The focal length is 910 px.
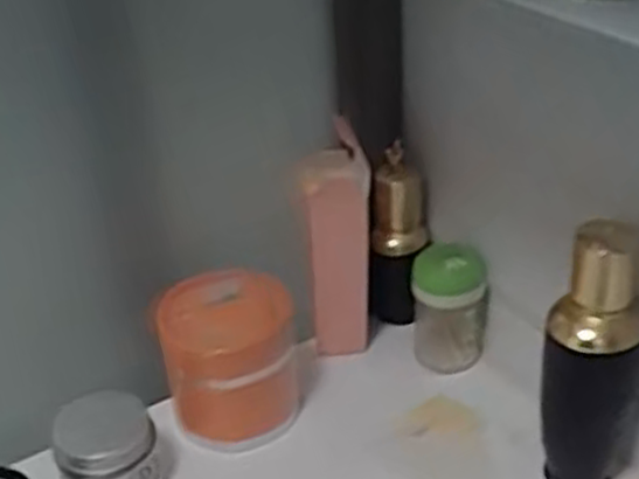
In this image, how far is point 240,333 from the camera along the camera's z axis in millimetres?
558

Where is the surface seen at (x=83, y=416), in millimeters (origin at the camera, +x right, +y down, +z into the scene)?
(-145, 109, 559)

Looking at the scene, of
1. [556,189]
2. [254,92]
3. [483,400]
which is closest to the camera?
[254,92]

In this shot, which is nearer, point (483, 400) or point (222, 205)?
point (222, 205)

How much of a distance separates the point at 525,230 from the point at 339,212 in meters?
0.182

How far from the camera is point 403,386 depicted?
63.0 centimetres

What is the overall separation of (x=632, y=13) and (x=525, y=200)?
35.1 cm

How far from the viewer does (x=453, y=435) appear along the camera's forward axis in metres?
0.589

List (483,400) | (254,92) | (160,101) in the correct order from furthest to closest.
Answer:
(483,400)
(254,92)
(160,101)

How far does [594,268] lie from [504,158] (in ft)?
0.711

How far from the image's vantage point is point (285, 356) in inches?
22.28

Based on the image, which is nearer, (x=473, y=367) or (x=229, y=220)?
(x=229, y=220)

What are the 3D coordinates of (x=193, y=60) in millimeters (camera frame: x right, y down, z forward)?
(-48, -68, 345)

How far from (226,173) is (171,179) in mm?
35

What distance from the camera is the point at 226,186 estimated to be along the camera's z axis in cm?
53.6

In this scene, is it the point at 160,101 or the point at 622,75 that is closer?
the point at 160,101

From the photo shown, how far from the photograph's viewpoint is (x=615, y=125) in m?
0.674

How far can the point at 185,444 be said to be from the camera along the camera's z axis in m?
0.576

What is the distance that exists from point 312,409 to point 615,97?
0.305 metres

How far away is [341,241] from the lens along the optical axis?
627mm

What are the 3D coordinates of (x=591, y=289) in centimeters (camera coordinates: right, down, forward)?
(13.9, 2.5, 47.0)

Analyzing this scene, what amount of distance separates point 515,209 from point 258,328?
9.94 inches

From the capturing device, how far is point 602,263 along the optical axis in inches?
18.04
